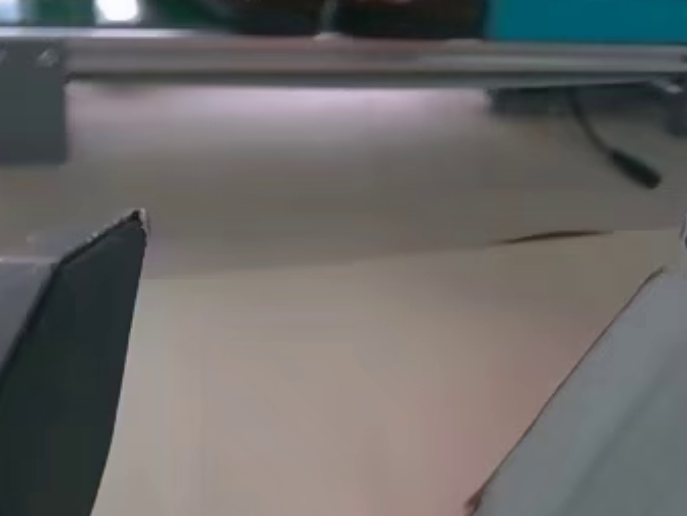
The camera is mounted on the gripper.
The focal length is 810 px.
Taking the surface at (282, 21) as the closer one, how much farther is the surface at (641, 123)?
A: 6.1 cm B: 20.6 cm C: 11.2 cm
C
Who is nearer to the camera, the surface at (13, 82) or the surface at (380, 115)?
A: the surface at (13, 82) B: the surface at (380, 115)
A
Depth reading at the surface at (316, 64)?
A: 16.3 cm B: 24.8 cm C: 10.7 cm D: 37.9 cm
D
How far off is the surface at (553, 35) from whoever took this picture?
A: 42.4 cm B: 158.2 cm C: 81.9 cm
A
what depth is the surface at (620, 43) at
A: 24.5 cm B: 13.6 cm C: 7.6 cm D: 44.1 cm
D
Distance, the surface at (13, 82) to the surface at (282, 21)?
A: 73.6 cm B: 40.6 cm C: 12.3 cm D: 22.4 cm
C
